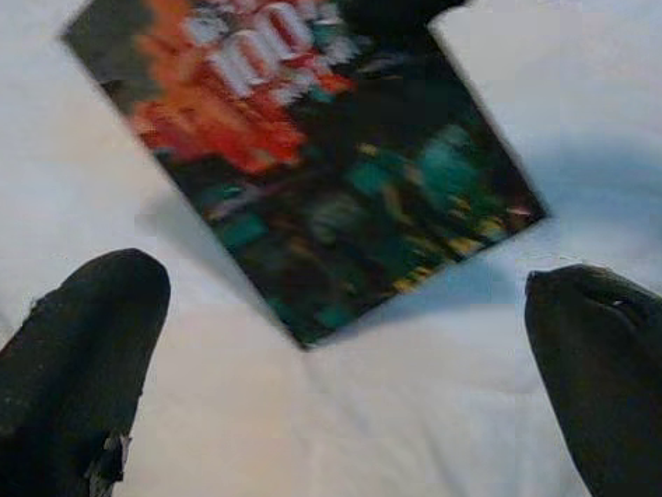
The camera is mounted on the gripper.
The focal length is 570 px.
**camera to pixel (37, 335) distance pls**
6.9cm

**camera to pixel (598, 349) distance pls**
8.3cm

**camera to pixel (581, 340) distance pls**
8.7cm

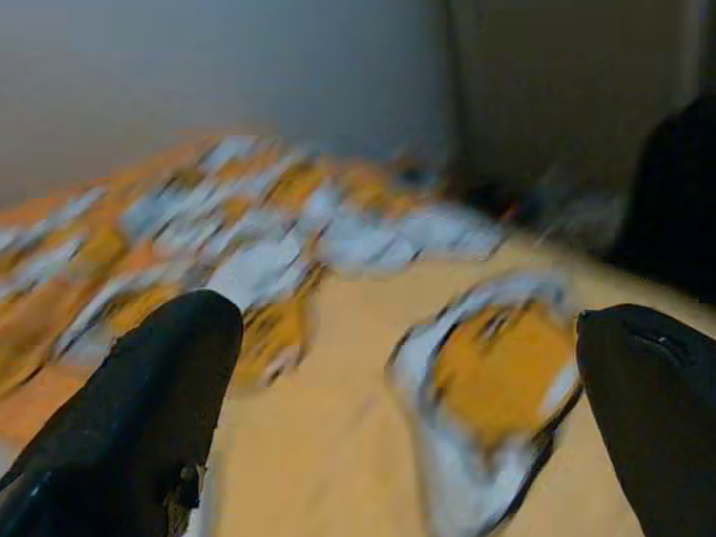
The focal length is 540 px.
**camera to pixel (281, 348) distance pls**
46.1cm

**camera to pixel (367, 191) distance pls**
72.2cm

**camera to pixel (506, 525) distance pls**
28.7cm

